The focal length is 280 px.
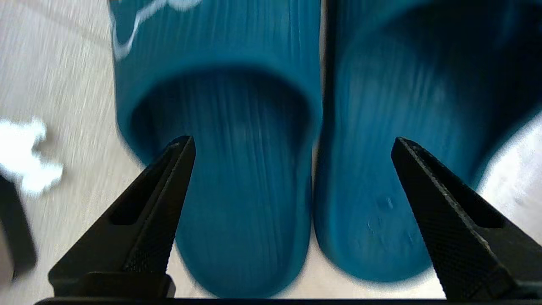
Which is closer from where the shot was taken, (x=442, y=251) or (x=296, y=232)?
(x=442, y=251)

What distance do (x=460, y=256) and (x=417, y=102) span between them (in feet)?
0.409

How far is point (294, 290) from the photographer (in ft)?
0.721

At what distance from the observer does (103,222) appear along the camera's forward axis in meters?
0.072

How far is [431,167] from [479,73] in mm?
117

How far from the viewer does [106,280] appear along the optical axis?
0.058 metres

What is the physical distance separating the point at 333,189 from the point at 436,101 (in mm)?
88

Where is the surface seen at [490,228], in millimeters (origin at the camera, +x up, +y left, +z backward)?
(-20, -62, -77)

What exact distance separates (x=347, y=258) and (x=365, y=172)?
0.221ft

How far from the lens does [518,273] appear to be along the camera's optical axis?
0.060 meters

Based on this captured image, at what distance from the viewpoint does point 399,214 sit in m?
0.189

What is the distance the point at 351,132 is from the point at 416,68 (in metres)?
0.056

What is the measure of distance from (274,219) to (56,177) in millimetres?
165

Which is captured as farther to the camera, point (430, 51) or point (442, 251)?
point (430, 51)

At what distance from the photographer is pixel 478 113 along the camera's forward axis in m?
0.176

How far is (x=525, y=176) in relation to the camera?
17.9 cm

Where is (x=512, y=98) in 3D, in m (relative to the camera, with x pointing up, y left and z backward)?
(0.036, -0.149, -0.168)

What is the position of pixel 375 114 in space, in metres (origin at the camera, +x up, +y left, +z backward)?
(0.026, -0.066, -0.173)

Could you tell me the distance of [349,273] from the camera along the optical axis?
0.206 metres

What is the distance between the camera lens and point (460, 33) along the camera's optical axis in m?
0.164

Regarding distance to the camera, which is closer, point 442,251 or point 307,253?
point 442,251
